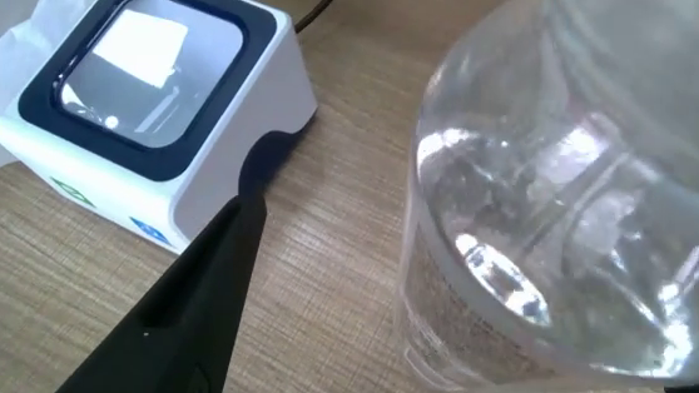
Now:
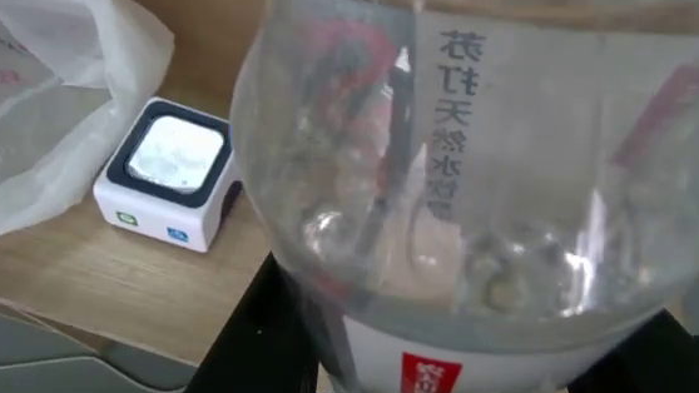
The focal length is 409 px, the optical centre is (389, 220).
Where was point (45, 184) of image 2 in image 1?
out of view
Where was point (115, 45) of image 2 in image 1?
out of view
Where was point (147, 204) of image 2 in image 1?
[81, 168]
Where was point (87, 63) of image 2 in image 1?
out of view
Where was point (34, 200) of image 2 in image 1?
out of view
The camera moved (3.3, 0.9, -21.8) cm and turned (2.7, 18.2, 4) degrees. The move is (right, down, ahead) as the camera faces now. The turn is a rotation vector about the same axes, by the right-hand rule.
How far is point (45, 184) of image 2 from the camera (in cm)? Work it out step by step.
Match in image 1: out of view, so can't triangulate
Depth by eye ≈ 34.4 cm
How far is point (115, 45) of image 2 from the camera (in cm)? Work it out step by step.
Match in image 1: out of view, so can't triangulate
Depth by eye ≈ 36.7 cm
